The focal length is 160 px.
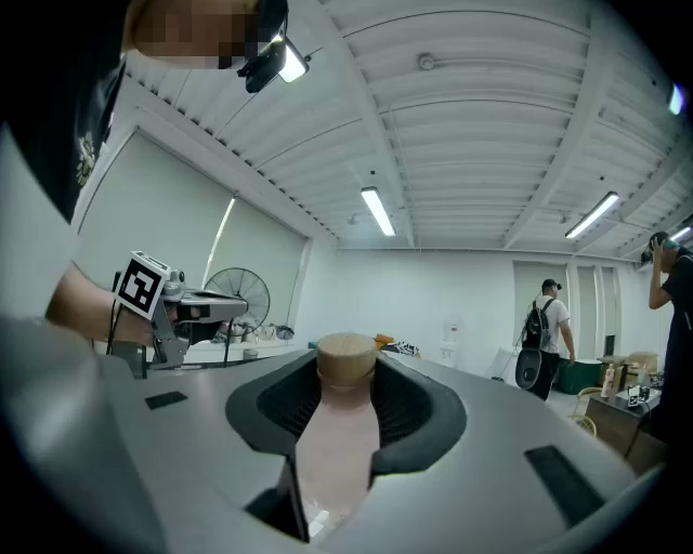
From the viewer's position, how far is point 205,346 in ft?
5.833

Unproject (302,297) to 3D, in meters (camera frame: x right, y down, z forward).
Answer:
(-0.950, 0.515, 3.435)

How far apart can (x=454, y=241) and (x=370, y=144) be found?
8.670ft

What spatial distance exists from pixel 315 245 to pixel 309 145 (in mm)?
2266

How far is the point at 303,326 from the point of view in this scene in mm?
3484

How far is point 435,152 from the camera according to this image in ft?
4.638

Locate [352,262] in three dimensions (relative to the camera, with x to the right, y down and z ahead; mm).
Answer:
(146, -282, 4279)

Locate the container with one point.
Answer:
[342, 433]

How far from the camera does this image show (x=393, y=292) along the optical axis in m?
3.599

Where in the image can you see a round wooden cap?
[348, 358]

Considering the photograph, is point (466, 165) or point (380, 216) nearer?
point (466, 165)

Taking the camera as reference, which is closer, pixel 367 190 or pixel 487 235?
pixel 367 190

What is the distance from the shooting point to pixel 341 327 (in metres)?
3.914

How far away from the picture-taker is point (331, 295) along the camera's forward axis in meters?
4.265

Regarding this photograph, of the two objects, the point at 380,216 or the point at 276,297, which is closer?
the point at 380,216

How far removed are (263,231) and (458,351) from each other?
4.364m

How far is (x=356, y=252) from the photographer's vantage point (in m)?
4.314

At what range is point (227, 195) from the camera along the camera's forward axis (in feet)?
6.983

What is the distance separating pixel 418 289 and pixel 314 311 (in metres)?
2.405
